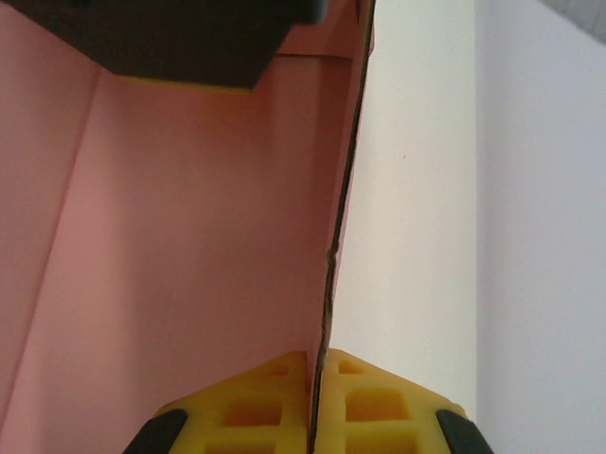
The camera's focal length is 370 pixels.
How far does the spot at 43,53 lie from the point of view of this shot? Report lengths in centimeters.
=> Approx. 12.1 cm
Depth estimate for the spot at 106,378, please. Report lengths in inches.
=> Approx. 5.8 in
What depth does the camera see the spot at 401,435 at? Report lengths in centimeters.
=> Approx. 5.8 cm
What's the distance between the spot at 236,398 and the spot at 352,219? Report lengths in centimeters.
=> Approx. 19.3 cm
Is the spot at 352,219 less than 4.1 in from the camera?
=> No
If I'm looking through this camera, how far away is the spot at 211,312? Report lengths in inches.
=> Approx. 6.4 in
